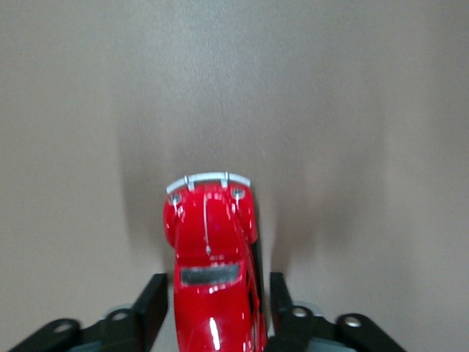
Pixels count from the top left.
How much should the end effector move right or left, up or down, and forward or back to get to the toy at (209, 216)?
left by 0.2 cm, up by 4.8 cm and back by 2.9 cm
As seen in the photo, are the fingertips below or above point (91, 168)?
below
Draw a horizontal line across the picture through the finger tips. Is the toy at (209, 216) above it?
yes
